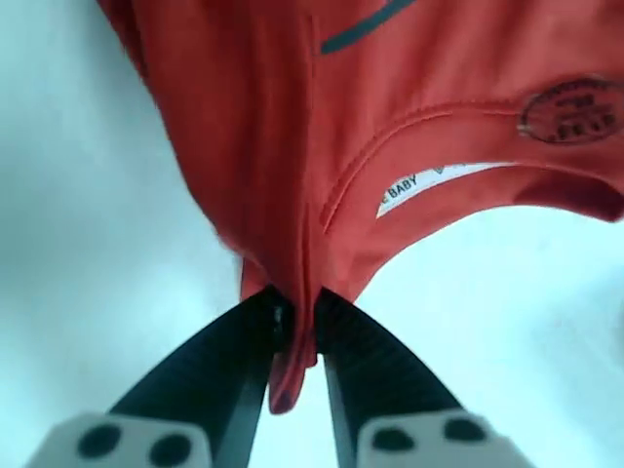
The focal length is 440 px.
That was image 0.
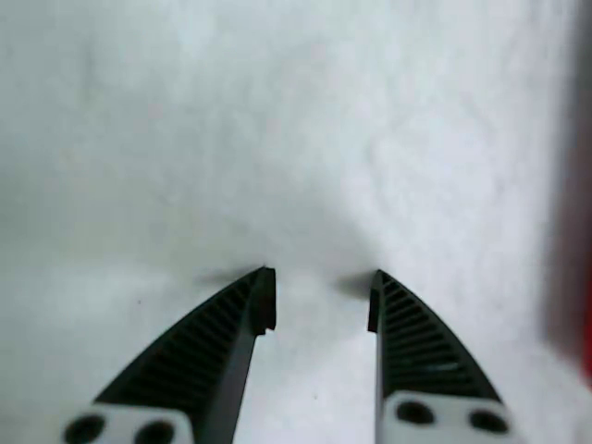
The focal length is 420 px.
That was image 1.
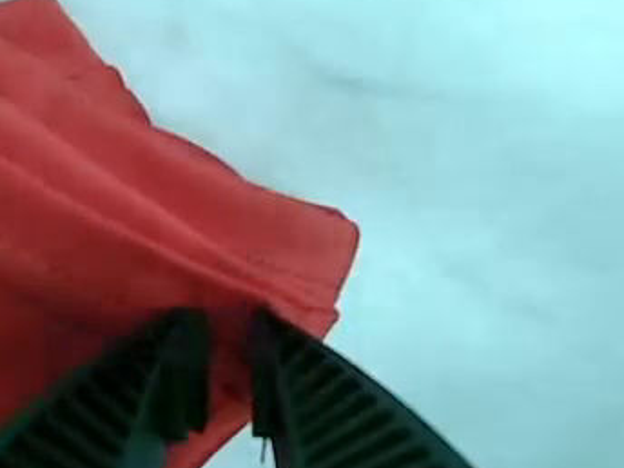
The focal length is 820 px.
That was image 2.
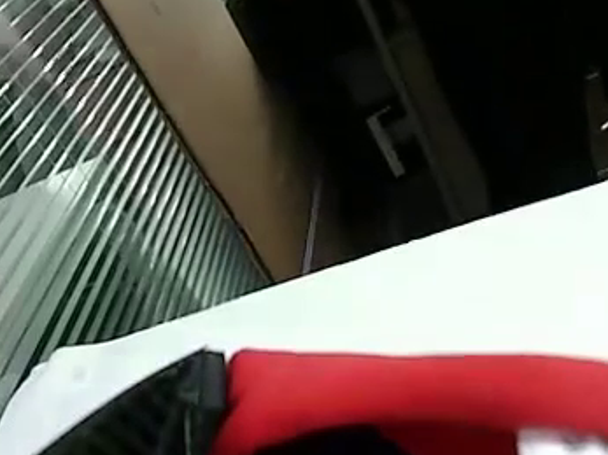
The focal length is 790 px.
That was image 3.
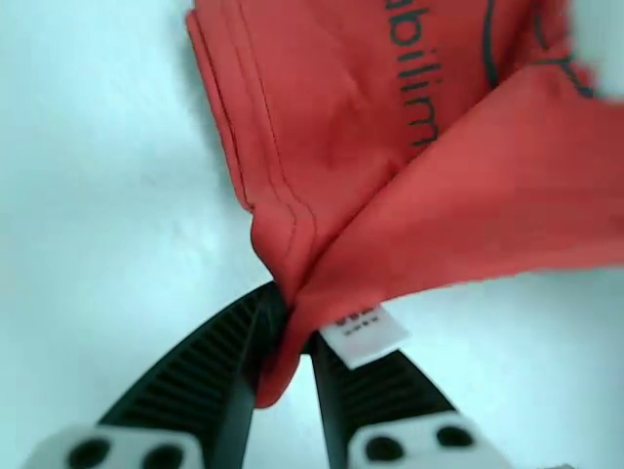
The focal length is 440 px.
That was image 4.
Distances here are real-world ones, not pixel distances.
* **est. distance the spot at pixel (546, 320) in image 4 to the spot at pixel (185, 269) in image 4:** 19.0 cm
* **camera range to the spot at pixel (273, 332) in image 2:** 13.1 cm
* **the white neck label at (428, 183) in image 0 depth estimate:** 16.1 cm
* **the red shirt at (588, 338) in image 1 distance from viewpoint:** 12.8 cm
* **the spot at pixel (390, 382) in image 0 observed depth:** 9.2 cm
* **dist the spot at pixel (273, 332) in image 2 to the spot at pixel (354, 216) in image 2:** 3.9 cm
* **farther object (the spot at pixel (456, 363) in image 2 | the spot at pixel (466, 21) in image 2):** The spot at pixel (456, 363) in image 2
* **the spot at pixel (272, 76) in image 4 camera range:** 18.7 cm
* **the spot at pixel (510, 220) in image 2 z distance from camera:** 16.4 cm
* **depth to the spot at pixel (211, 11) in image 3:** 166.2 cm
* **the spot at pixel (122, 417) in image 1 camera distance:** 7.2 cm
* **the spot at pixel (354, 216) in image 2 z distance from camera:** 16.2 cm
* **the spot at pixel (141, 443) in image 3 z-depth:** 10.3 cm
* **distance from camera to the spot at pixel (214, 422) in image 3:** 11.7 cm
